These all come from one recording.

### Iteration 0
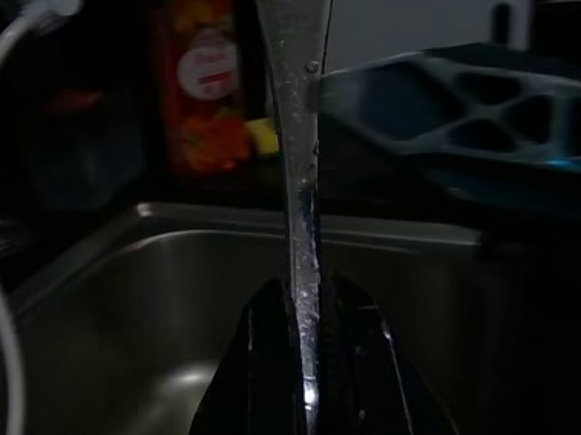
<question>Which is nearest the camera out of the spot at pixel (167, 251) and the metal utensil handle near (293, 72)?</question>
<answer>The metal utensil handle near (293, 72).</answer>

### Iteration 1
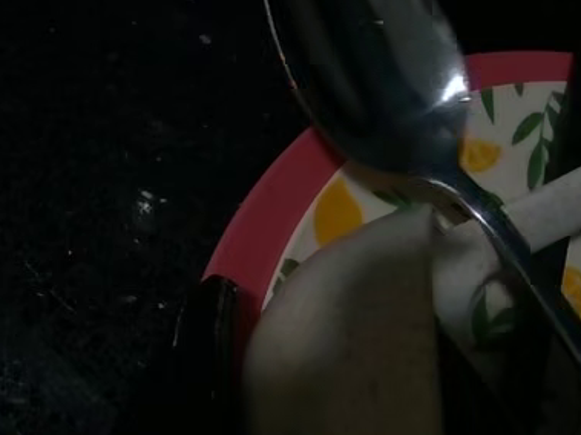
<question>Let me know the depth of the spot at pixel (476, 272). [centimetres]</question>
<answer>12.8 cm.</answer>
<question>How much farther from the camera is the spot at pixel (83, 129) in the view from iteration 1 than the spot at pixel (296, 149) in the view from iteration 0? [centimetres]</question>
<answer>4.6 cm.</answer>
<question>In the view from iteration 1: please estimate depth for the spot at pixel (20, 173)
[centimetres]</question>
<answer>14.4 cm.</answer>

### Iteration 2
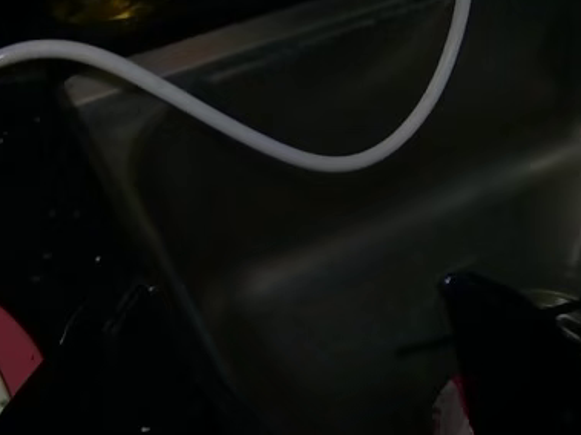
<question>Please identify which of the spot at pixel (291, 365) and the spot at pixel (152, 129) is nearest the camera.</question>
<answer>The spot at pixel (152, 129).</answer>
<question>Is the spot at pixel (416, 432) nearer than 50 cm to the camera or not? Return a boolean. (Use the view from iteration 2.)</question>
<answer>True</answer>
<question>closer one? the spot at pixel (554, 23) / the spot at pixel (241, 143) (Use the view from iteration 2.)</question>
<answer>The spot at pixel (241, 143).</answer>

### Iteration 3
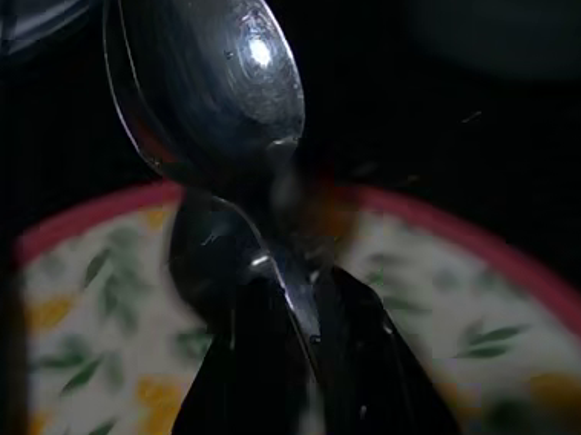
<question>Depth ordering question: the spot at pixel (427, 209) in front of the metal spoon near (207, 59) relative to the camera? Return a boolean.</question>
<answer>False</answer>
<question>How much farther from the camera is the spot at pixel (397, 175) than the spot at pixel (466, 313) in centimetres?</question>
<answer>5.6 cm.</answer>
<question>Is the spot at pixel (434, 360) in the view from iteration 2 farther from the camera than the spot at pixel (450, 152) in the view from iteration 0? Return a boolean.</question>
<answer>True</answer>
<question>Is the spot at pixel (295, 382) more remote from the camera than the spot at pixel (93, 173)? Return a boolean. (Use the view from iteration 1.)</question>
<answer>False</answer>
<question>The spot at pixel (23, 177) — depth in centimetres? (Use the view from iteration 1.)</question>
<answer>14.4 cm.</answer>
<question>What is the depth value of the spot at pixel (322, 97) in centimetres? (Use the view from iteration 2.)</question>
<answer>42.8 cm.</answer>
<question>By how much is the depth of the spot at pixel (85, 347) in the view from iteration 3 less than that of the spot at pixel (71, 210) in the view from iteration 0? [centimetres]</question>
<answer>44.3 cm.</answer>
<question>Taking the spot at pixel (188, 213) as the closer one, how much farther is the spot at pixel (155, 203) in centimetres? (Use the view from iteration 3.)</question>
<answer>3.7 cm.</answer>
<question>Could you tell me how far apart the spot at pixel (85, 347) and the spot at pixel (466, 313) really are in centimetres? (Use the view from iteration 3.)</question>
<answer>10.8 cm.</answer>
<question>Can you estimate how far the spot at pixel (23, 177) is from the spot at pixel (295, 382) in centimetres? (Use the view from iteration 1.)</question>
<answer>9.4 cm.</answer>
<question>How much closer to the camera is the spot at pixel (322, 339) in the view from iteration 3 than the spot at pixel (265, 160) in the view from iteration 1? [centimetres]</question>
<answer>7.1 cm.</answer>
